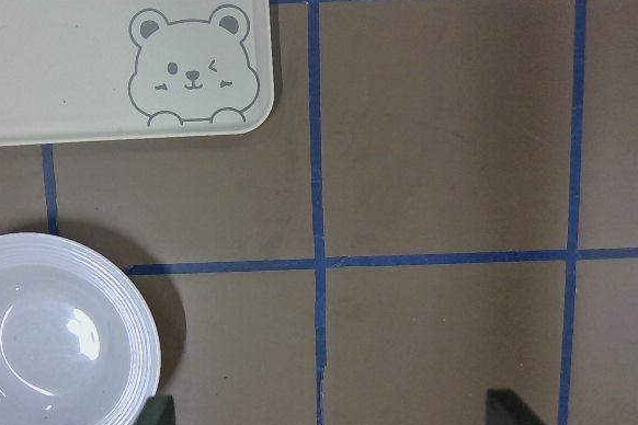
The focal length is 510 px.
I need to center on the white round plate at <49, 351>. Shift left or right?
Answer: left
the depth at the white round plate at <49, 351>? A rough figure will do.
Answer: 48 centimetres
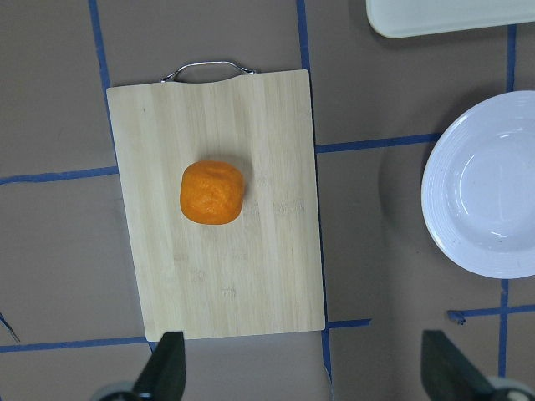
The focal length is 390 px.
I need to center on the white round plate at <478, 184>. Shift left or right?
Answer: right
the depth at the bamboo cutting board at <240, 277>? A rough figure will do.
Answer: 50 centimetres
